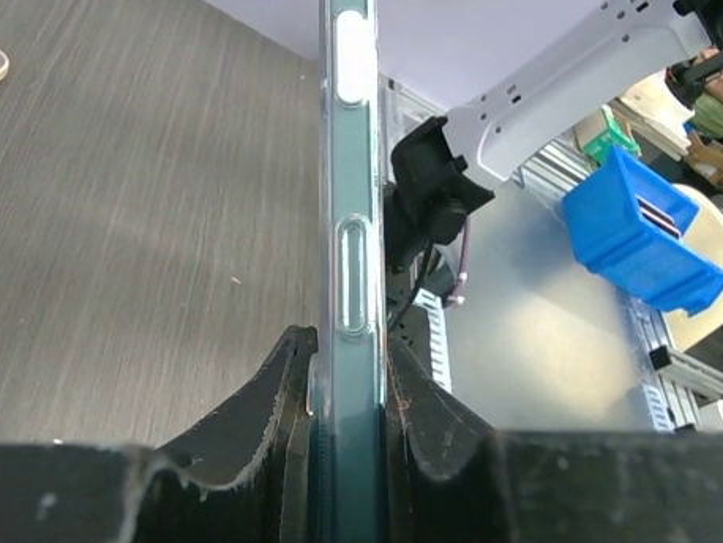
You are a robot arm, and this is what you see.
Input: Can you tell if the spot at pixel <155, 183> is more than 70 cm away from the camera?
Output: Nope
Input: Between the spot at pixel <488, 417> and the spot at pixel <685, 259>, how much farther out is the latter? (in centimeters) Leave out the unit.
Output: 24.2
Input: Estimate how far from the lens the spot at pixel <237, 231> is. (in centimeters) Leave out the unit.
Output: 53.3
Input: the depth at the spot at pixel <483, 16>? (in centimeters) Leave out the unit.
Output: 75.8
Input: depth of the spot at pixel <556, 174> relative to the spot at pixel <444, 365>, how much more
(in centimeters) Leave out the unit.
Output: 39.0
